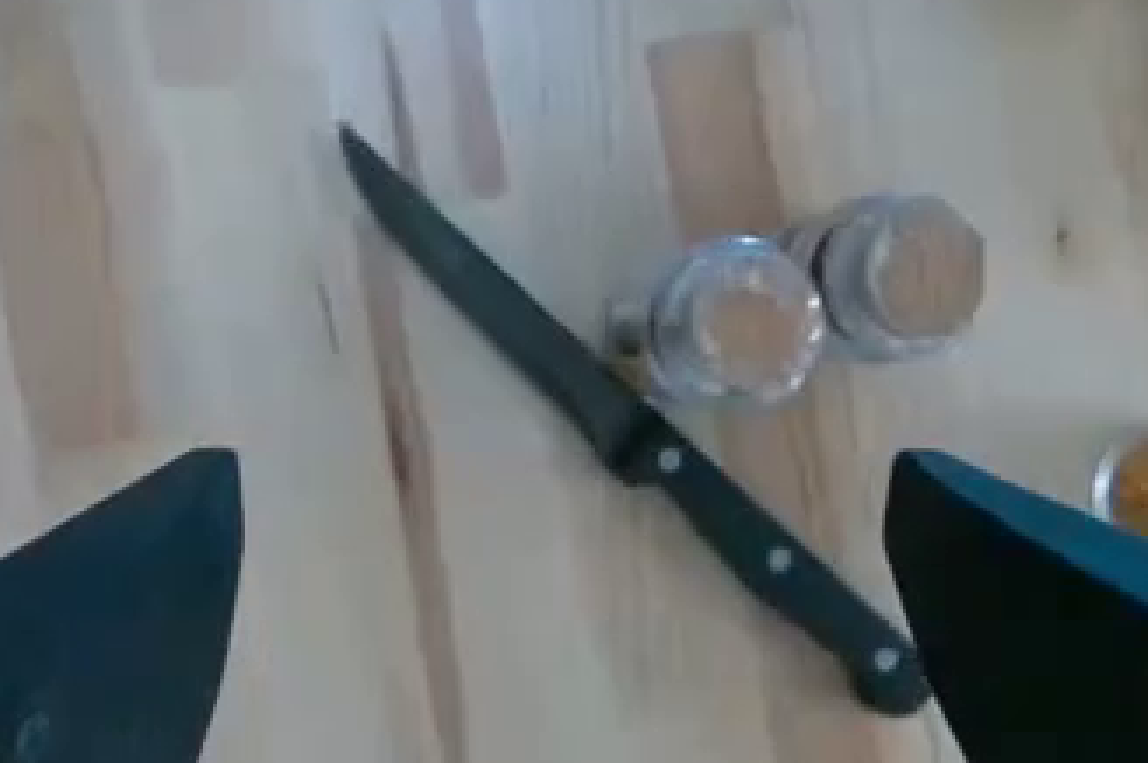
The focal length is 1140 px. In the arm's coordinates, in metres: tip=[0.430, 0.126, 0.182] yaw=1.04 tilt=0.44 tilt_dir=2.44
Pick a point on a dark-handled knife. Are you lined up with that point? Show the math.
Dark-handled knife: at (645, 453)
Spot straight below the gripper: (444, 426)
Error right in the image ~ 0.052 m
Error up in the image ~ -0.007 m
Image right, in the arm's axes = (cos(yaw), sin(yaw)) = (cos(1.04), sin(1.04)) = (0.506, 0.862)
Image up, in the arm's axes = (-sin(yaw), cos(yaw)) = (-0.862, 0.506)
Move = error right * image right + error up * image up = 0.052 * (0.506, 0.862) + (-0.007) * (-0.862, 0.506) = (0.032, 0.041) m
Target = tip + move = (0.430, 0.126) + (0.032, 0.041) = (0.462, 0.167) m
Length of the move = sqrt(0.032**2 + 0.041**2) = 0.052 m
Lined up (within 0.02 m)? 0.052 >= 0.02, so no
